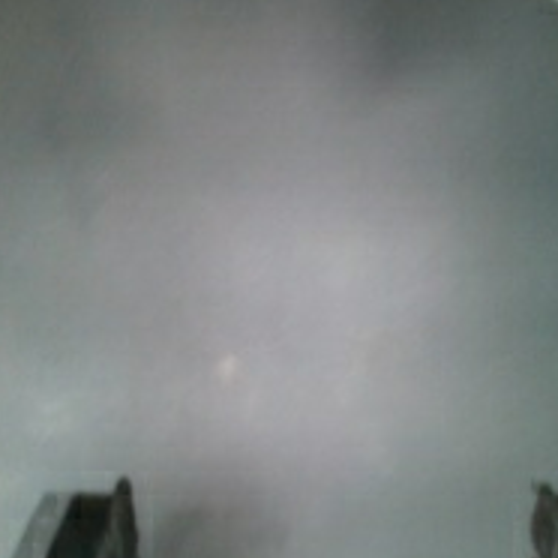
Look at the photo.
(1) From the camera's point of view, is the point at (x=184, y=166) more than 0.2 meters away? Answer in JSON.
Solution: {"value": false}
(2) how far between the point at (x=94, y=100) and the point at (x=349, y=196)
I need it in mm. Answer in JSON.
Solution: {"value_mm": 59}
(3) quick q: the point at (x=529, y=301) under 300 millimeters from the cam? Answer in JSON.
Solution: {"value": true}
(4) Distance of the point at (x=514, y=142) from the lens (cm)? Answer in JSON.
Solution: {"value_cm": 11.5}
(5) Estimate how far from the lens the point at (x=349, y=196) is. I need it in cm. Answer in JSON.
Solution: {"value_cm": 11.5}
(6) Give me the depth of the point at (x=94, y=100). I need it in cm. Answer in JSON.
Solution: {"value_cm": 10.3}
